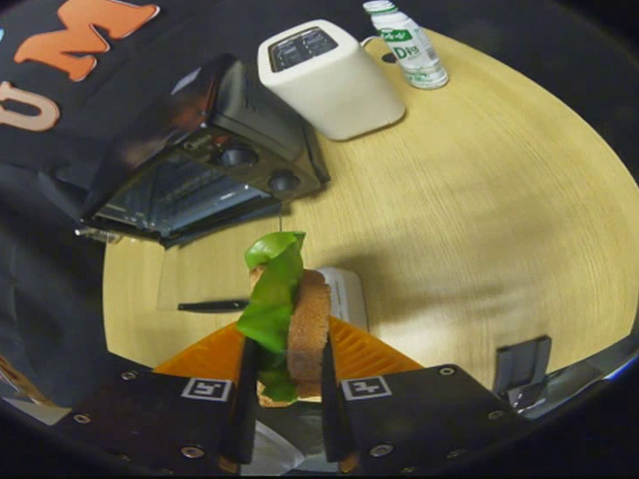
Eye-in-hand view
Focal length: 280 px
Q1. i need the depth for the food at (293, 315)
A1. 0.12 metres

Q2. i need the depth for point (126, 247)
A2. 0.61 metres

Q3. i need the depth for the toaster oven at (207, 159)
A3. 0.25 metres

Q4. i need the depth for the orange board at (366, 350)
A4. 0.11 metres

